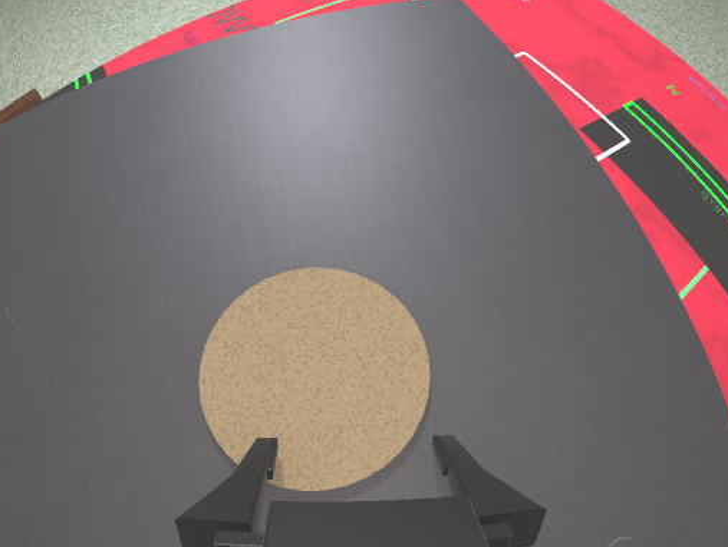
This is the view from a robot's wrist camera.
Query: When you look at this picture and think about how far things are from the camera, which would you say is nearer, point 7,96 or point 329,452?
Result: point 329,452
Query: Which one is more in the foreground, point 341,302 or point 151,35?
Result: point 341,302
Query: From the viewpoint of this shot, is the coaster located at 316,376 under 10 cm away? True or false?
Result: False
